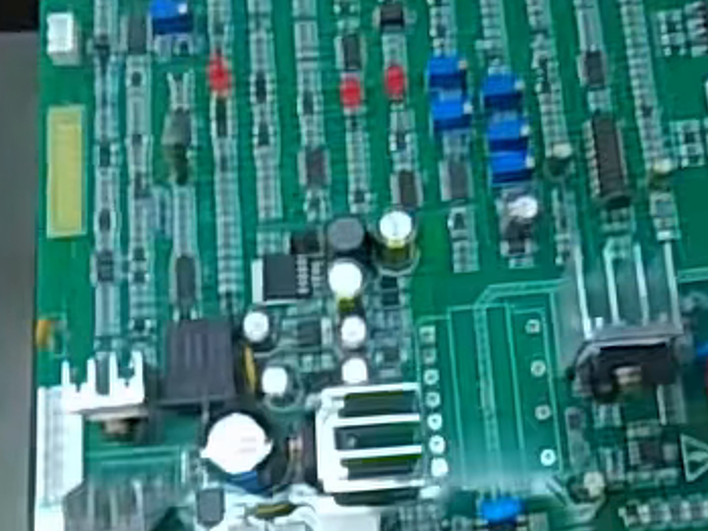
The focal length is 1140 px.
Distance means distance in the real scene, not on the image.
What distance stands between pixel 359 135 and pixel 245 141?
28mm

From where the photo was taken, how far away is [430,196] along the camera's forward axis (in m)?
0.277

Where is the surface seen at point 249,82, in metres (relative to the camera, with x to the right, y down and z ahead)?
(-0.026, -0.046, 0.285)

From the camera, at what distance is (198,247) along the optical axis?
10.81 inches

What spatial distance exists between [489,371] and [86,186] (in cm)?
10.7

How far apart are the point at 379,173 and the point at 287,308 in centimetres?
4.0

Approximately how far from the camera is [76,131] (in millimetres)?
284

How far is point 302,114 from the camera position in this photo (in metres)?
0.283

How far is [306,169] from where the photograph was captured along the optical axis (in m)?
0.278

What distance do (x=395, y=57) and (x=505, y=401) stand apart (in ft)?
0.295

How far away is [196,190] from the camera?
10.97 inches

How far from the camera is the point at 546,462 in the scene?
0.848ft

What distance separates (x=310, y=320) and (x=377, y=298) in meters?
0.017

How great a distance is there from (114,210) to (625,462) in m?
0.134

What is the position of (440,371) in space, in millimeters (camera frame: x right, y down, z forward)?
(20, 24, 265)

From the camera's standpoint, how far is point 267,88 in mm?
285

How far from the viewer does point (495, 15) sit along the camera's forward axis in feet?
0.941

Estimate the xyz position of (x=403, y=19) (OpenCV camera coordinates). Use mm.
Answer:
(13, -63, 287)
